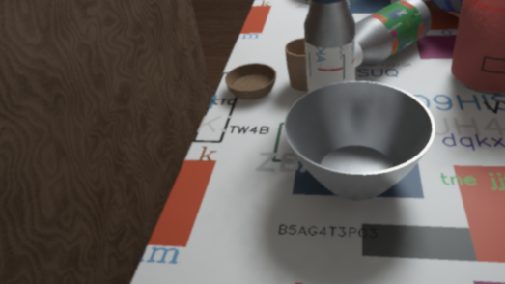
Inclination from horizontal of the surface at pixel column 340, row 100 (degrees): 67
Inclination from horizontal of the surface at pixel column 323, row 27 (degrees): 69
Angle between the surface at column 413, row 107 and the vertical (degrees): 17
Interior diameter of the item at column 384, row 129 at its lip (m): 0.103
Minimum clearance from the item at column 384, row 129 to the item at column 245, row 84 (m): 0.090
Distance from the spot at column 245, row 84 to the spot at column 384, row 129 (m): 0.166
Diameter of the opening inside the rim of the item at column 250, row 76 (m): 0.050
